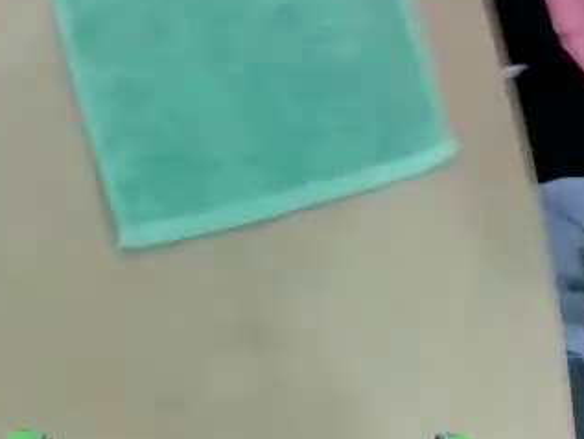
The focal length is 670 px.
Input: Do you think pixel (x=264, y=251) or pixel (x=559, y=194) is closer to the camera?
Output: Pixel (x=264, y=251)
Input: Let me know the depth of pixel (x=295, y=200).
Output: 0.552 meters
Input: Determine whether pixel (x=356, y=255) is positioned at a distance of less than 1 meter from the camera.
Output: Yes
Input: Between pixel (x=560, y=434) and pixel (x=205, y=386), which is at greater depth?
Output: Pixel (x=560, y=434)
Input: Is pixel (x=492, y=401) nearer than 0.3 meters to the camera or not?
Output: No
